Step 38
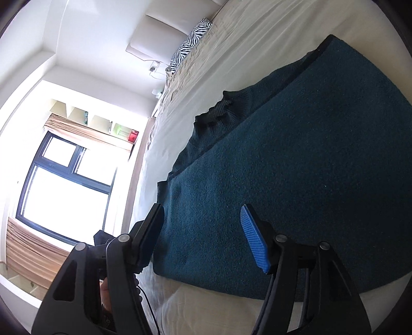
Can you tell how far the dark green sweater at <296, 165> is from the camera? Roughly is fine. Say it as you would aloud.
Fourteen centimetres.
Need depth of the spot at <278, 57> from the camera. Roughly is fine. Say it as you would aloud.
Twenty-one centimetres.
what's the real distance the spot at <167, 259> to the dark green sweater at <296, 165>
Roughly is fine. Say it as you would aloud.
Twenty-nine centimetres.
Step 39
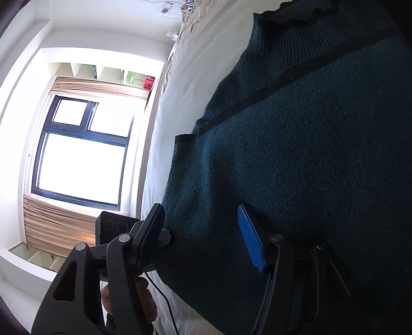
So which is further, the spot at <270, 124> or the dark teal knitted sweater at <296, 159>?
The spot at <270, 124>.
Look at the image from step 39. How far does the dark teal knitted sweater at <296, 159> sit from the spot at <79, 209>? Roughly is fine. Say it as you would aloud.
Two hundred twenty-six centimetres.
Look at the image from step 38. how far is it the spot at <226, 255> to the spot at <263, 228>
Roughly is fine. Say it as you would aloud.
Eleven centimetres.
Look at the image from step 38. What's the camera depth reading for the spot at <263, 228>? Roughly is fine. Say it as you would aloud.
Nine centimetres.
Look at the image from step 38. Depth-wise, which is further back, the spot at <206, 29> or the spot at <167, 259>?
The spot at <206, 29>.
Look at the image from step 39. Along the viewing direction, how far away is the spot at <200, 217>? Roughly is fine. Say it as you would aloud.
Fifteen centimetres.
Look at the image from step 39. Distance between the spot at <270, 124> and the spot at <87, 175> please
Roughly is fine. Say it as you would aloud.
Two hundred ninety-four centimetres.
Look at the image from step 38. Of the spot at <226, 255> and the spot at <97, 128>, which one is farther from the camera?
The spot at <97, 128>.
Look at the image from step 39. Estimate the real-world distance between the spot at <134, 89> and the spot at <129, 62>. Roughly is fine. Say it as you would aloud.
Sixty-eight centimetres.
